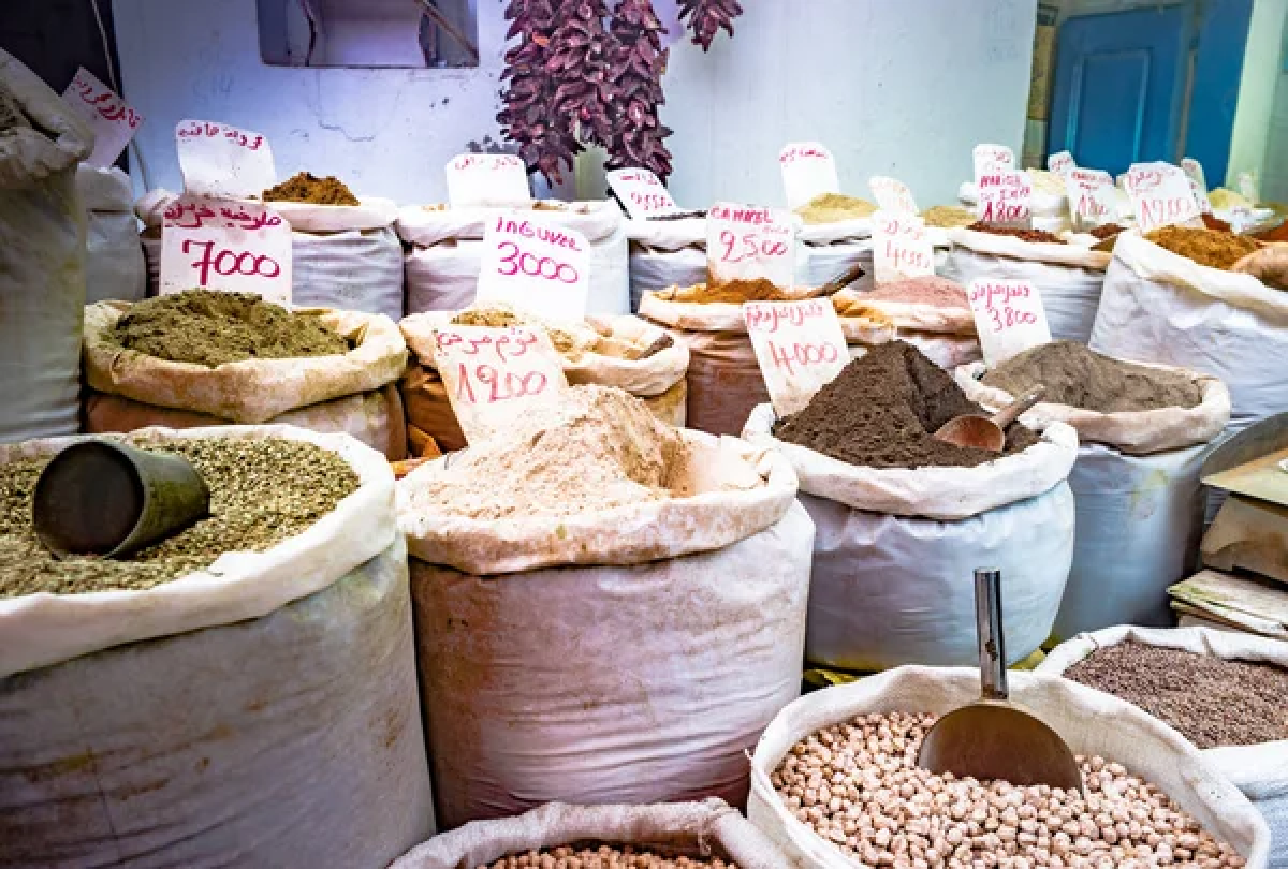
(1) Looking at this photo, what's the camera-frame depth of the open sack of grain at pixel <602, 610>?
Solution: 1.30 meters
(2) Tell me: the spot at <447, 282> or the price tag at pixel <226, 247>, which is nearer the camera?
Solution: The price tag at pixel <226, 247>
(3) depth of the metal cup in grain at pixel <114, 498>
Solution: 1.12 meters
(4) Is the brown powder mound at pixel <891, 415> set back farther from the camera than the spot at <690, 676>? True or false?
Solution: True
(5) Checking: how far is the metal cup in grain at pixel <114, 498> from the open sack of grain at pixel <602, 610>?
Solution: 0.45 meters
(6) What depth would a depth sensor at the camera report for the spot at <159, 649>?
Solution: 1.04 meters
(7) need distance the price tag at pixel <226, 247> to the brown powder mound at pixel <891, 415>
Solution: 0.93 meters
